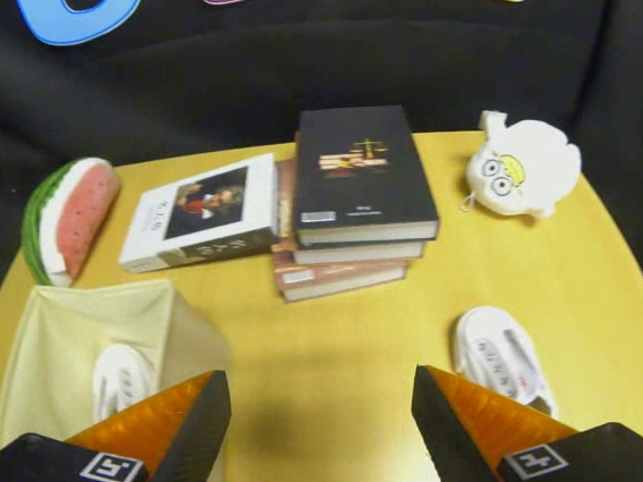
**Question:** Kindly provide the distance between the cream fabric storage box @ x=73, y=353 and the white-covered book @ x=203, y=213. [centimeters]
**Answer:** 29.9

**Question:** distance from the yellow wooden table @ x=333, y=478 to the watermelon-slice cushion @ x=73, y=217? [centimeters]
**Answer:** 58.4

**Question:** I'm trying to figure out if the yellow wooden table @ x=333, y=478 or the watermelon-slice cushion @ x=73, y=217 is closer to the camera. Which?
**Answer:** yellow wooden table

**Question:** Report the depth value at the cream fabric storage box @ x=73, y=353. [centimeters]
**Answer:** 38.3

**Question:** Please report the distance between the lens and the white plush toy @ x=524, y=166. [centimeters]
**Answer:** 47.6

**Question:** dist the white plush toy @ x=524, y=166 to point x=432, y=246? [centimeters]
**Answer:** 19.5

